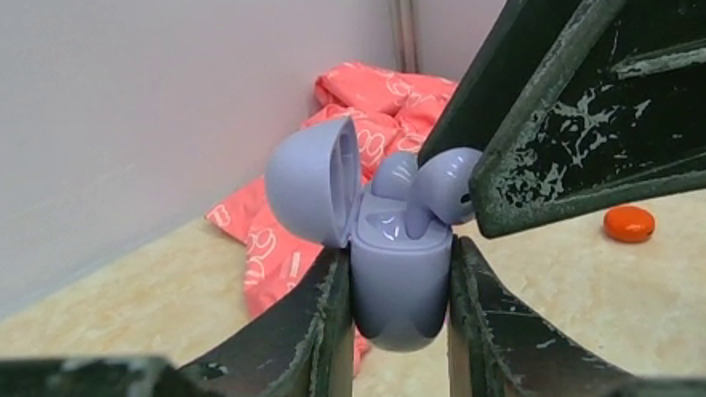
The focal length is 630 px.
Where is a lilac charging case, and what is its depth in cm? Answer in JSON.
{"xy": [319, 202], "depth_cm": 11.8}
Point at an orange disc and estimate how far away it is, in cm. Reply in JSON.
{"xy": [628, 223], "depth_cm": 61.1}
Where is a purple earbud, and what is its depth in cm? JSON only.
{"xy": [441, 191], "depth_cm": 11.9}
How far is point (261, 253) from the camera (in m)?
0.600
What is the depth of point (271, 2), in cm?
78.2
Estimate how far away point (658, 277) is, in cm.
55.4
